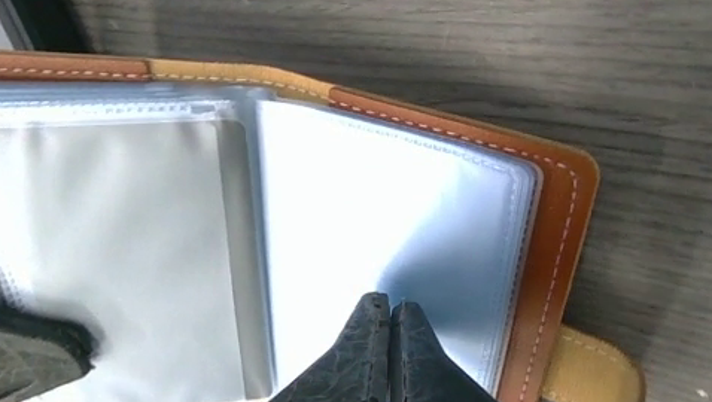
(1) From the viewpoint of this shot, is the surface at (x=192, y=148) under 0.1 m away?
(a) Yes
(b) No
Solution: (b)
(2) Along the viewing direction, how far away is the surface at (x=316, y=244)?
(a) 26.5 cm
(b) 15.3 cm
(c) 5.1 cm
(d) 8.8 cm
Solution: (b)
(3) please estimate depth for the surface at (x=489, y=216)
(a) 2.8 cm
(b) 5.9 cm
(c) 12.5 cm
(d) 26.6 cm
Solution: (c)
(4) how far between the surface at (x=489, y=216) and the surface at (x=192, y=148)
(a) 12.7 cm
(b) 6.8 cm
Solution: (b)
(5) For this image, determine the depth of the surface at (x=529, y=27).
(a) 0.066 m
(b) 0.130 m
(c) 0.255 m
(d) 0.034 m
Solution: (b)
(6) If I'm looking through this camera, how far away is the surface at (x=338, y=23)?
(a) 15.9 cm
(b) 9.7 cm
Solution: (a)
